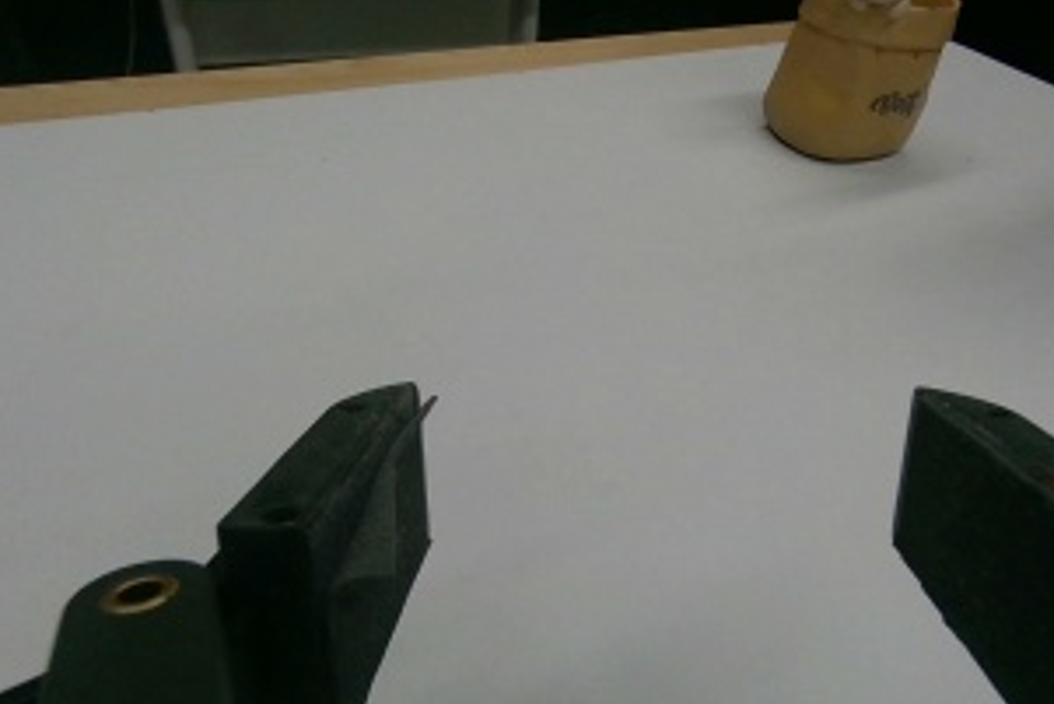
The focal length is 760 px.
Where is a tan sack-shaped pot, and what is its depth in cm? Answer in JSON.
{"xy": [849, 89], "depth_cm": 38.0}
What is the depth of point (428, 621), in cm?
18.0
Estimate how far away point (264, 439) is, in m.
0.21
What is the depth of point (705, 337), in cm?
27.8
